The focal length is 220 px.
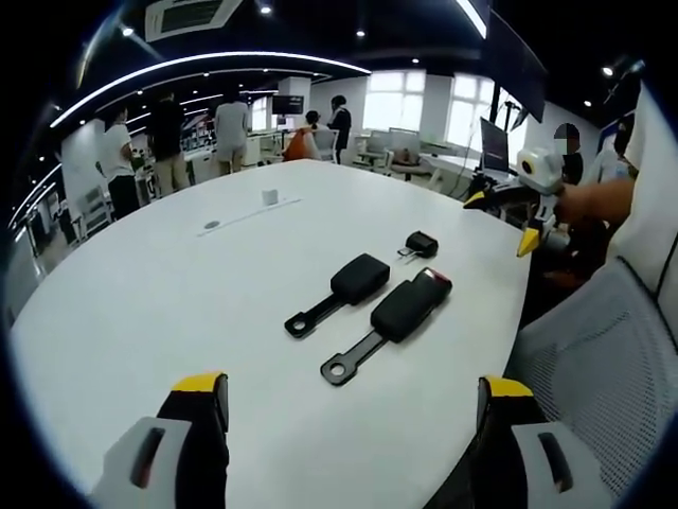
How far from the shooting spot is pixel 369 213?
513mm

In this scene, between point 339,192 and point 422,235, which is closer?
point 422,235

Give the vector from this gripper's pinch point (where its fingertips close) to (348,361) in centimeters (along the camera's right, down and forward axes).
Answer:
(-0.5, 3.1, 9.5)

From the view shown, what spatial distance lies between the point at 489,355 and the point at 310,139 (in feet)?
7.921

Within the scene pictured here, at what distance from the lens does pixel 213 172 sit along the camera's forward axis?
2338mm

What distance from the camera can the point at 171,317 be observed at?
22.3 cm

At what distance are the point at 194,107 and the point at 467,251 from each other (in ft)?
20.636

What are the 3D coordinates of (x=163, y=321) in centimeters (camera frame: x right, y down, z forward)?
(-24.4, 6.7, 21.4)

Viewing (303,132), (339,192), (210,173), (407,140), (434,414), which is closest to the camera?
(434,414)

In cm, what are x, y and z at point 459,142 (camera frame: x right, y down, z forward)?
(217.3, -253.3, 353.8)

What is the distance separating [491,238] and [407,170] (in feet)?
7.894

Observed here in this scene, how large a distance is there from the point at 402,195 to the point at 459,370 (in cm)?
57.0

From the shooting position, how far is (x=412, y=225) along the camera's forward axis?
19.01 inches

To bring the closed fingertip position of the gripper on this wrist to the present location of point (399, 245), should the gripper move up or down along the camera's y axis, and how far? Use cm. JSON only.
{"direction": "up", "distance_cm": 10.5}

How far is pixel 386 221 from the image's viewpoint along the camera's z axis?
1.607 feet

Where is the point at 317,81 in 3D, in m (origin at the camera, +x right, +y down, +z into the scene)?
(-0.927, -5.448, 4.707)

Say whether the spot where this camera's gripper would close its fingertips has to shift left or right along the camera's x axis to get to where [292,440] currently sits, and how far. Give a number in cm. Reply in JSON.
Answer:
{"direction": "left", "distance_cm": 5.1}

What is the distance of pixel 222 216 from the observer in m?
0.475

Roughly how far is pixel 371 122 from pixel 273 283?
5.601 m

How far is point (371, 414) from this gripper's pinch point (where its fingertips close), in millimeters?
89

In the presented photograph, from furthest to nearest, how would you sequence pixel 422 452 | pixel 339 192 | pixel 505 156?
1. pixel 505 156
2. pixel 339 192
3. pixel 422 452

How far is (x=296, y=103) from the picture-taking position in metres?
2.855

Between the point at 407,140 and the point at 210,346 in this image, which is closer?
the point at 210,346

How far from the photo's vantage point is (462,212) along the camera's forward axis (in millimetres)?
599

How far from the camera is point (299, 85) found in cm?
424.9

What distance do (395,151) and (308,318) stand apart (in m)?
2.944

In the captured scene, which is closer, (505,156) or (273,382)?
(273,382)
